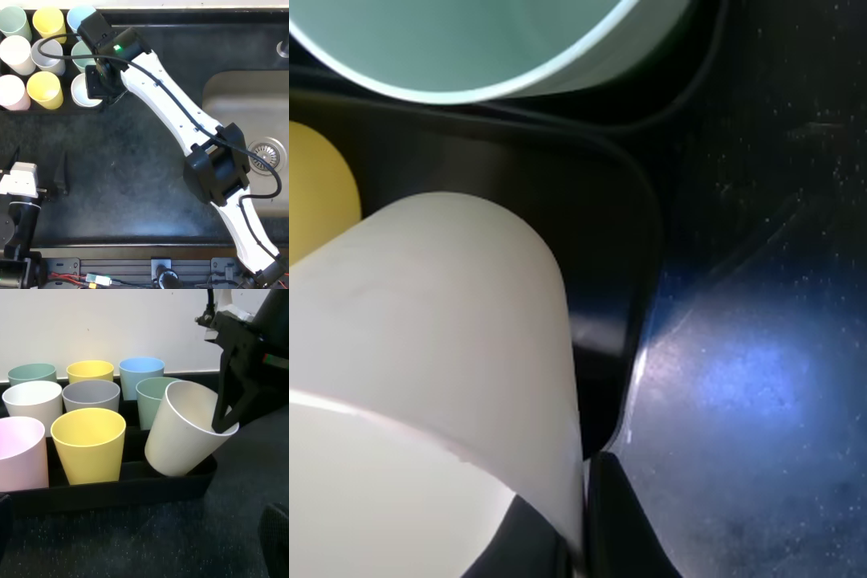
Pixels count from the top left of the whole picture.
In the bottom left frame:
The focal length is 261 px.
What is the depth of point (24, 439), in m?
0.277
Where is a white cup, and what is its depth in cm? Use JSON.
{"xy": [180, 437], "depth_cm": 24.0}
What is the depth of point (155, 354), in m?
0.470
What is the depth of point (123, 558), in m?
0.235
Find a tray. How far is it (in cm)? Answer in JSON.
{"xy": [112, 495], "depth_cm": 26.9}
